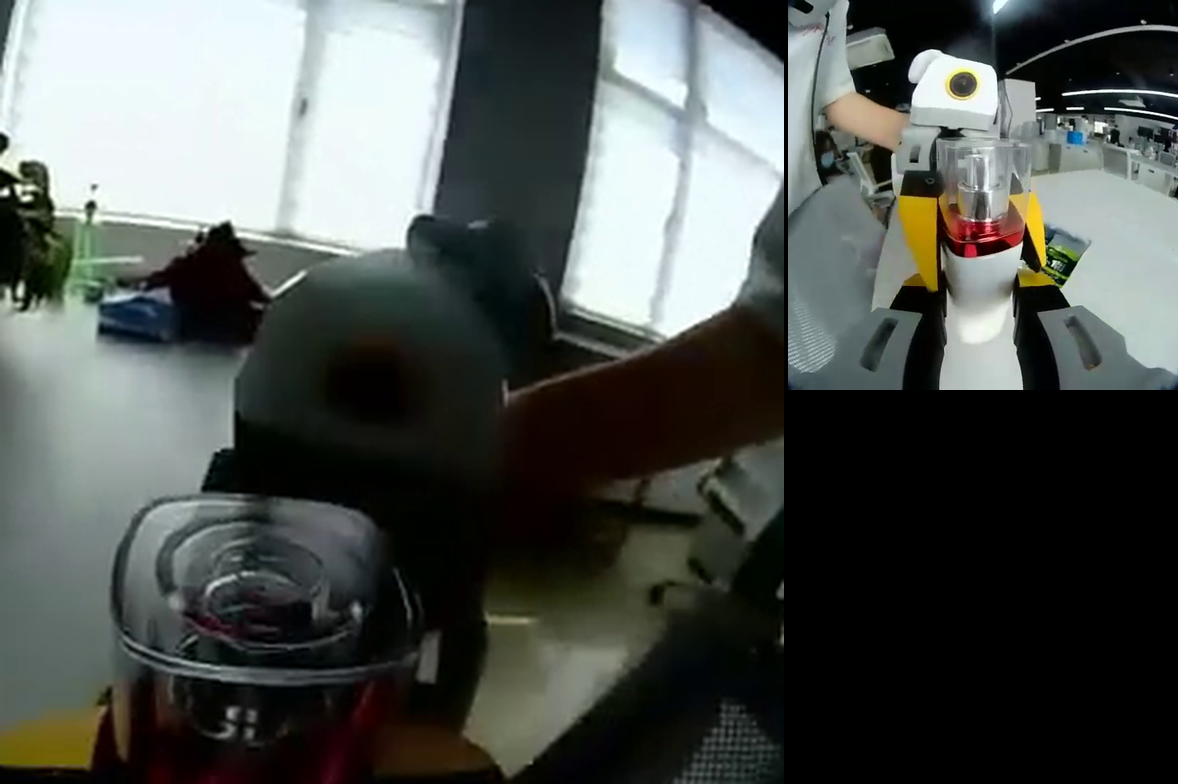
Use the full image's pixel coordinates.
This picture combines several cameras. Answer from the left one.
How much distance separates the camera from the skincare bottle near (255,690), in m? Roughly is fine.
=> About 0.08 metres.
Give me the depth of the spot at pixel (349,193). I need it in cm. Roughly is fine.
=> About 228 centimetres.
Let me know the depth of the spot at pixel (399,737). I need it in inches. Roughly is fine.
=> About 4 inches.
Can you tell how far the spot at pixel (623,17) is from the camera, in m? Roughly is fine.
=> About 2.28 metres.
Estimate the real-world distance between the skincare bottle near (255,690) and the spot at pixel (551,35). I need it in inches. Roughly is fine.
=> About 110 inches.
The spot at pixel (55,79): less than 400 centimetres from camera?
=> Yep.
